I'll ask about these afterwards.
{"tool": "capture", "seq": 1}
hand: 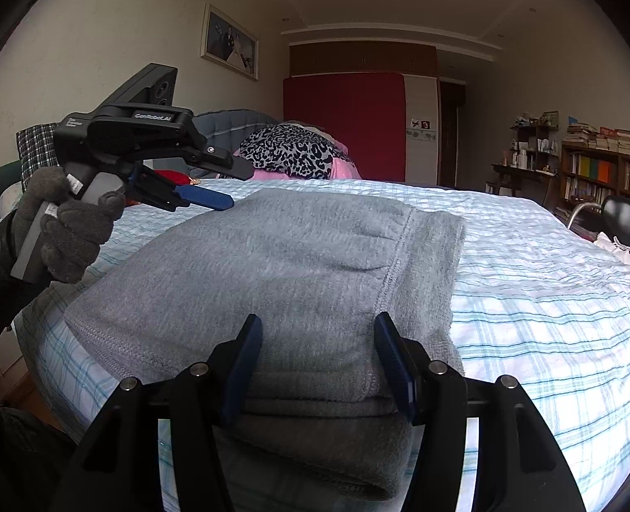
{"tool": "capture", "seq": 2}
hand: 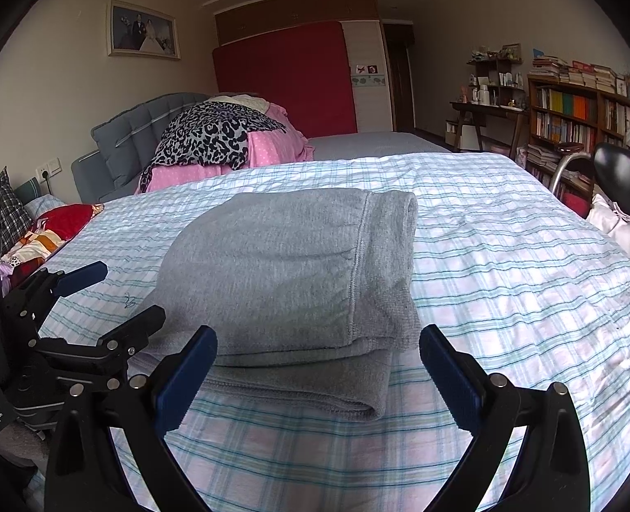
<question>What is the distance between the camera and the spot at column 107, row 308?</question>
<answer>0.255 meters.</answer>
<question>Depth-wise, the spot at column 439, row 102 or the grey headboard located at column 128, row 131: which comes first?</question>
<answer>The grey headboard located at column 128, row 131.</answer>
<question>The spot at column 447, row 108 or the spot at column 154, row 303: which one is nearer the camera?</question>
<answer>The spot at column 154, row 303.</answer>
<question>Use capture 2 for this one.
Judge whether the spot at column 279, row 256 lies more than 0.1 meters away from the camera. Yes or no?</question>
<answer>Yes.</answer>
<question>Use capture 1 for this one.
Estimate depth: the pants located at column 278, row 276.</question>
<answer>0.142 meters.</answer>
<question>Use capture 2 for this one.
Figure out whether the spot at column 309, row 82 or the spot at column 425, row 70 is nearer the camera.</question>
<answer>The spot at column 309, row 82.</answer>
